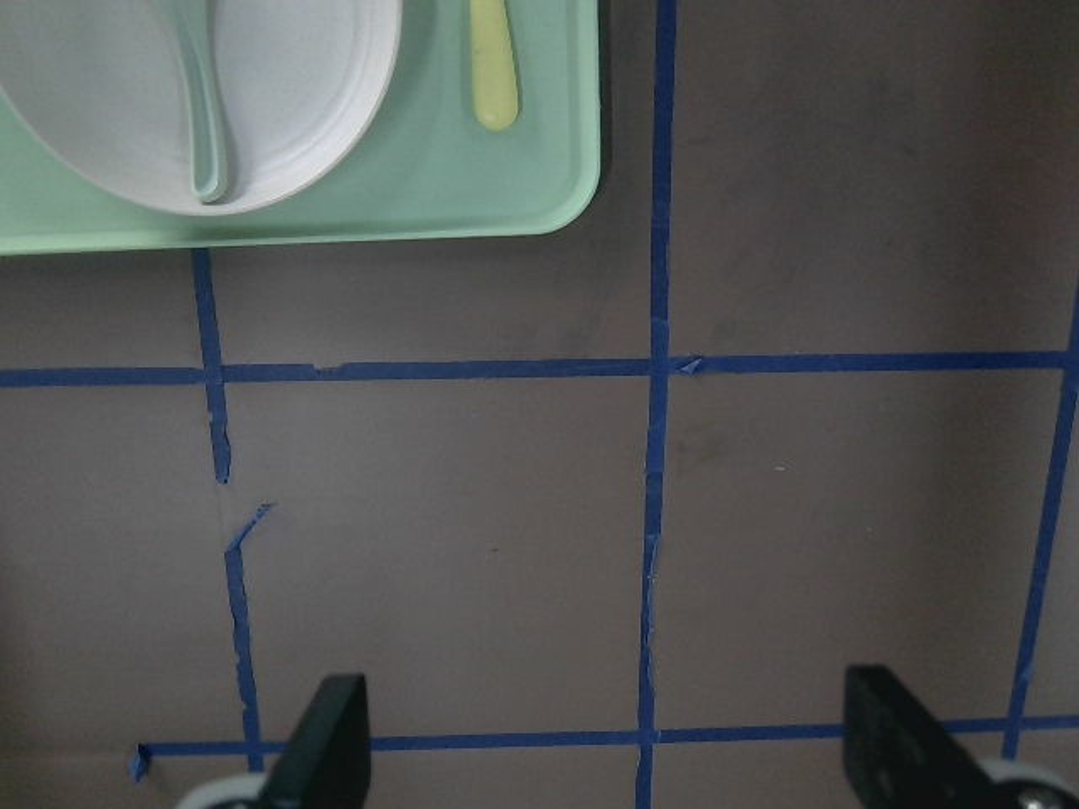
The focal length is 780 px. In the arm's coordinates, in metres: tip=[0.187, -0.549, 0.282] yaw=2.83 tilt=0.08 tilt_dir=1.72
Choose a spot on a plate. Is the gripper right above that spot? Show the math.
Plate: at (91, 76)
Spot straight below the gripper: (549, 422)
Offset right in the picture ≈ -0.221 m
Offset up in the picture ≈ 0.183 m
Picture right, in the arm's axes = (cos(yaw), sin(yaw)) = (cos(2.83), sin(2.83)) = (-0.952, 0.307)
Picture up, in the arm's axes = (-sin(yaw), cos(yaw)) = (-0.307, -0.952)
Move = offset right * picture right + offset up * picture up = -0.221 * (-0.952, 0.307) + 0.183 * (-0.307, -0.952) = (0.154, -0.242) m
Target = tip + move = (0.187, -0.549) + (0.154, -0.242) = (0.341, -0.791) m
Length of the move = sqrt(0.154^2 + (-0.242)^2) = 0.287 m
Lined up (within 0.02 m)? 0.287 >= 0.02, so no
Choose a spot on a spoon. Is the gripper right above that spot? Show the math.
Spoon: at (211, 169)
Spot straight below the gripper: (549, 422)
Offset right in the picture ≈ -0.170 m
Offset up in the picture ≈ 0.139 m
Picture right, in the arm's axes = (cos(yaw), sin(yaw)) = (cos(2.83), sin(2.83)) = (-0.952, 0.307)
Picture up, in the arm's axes = (-sin(yaw), cos(yaw)) = (-0.307, -0.952)
Move = offset right * picture right + offset up * picture up = -0.170 * (-0.952, 0.307) + 0.139 * (-0.307, -0.952) = (0.119, -0.185) m
Target = tip + move = (0.187, -0.549) + (0.119, -0.185) = (0.306, -0.734) m
Length of the move = sqrt(0.119^2 + (-0.185)^2) = 0.220 m
Lined up (within 0.02 m)? 0.220 >= 0.02, so no
